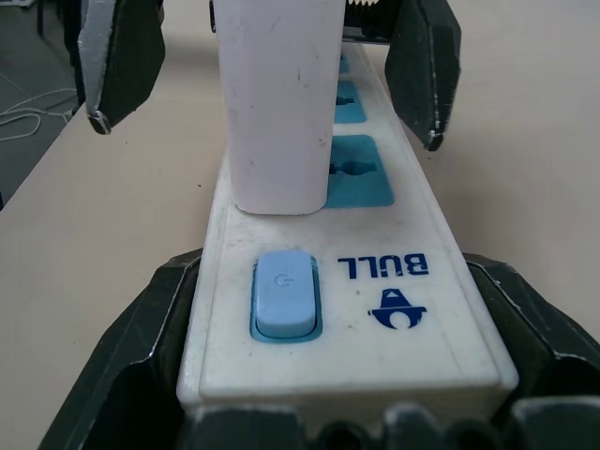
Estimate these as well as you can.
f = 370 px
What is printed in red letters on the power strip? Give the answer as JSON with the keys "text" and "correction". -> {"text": "BULL", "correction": "The letters are blue, not red."}
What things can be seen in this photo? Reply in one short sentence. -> A power strip with a white object over it, dark gripper parts, a light tabletop, and a pale cable at the upper left are in view.
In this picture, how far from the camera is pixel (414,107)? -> 4in
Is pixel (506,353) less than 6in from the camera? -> yes
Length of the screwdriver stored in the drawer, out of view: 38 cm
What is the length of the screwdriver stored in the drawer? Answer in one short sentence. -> The screwdriver stored in the drawer is 38 cm long.
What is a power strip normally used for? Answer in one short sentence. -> It is used to plug several electrical devices into one power source.
